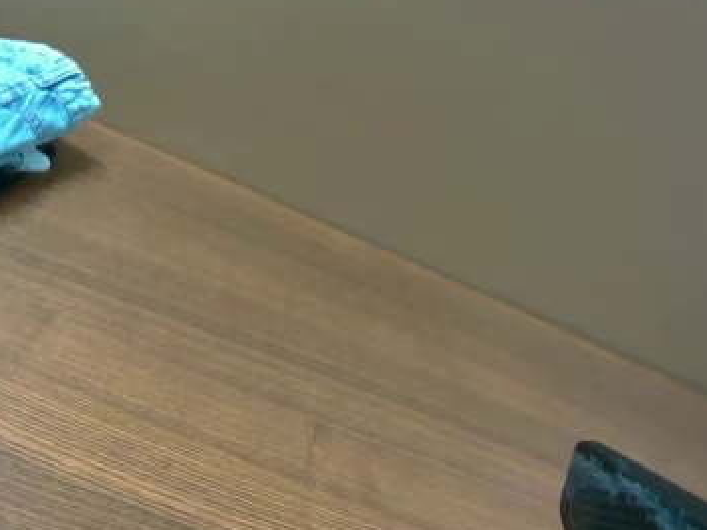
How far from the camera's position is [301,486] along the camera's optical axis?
345 millimetres

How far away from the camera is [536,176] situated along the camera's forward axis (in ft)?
2.053

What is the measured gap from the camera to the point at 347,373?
45.3 cm

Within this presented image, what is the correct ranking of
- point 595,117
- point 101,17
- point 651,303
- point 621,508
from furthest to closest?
1. point 651,303
2. point 595,117
3. point 101,17
4. point 621,508

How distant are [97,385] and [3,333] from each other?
0.058 metres

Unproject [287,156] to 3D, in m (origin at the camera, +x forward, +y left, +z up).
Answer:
(0.609, 0.064, 0.102)

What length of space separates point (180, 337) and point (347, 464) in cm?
12.4

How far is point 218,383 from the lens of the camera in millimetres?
378

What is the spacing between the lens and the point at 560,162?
61.9cm

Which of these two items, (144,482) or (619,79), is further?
(619,79)

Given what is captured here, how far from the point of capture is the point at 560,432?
53.0cm

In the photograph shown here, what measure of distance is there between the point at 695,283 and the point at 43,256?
0.601 metres

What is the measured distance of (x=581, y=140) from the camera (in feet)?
2.000

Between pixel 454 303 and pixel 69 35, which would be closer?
pixel 69 35

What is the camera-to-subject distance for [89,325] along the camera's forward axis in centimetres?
36.1

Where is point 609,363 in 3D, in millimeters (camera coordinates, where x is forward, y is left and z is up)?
(694, -249, -97)

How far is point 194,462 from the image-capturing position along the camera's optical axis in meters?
0.321

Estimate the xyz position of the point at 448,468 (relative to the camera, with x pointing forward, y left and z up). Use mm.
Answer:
(422, -56, -126)

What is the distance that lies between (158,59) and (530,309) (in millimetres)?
441

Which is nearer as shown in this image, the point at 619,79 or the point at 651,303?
the point at 619,79

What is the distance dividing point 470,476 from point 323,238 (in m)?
0.263

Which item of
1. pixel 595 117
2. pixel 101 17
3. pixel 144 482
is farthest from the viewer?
pixel 595 117

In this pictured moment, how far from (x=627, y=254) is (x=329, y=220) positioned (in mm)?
287
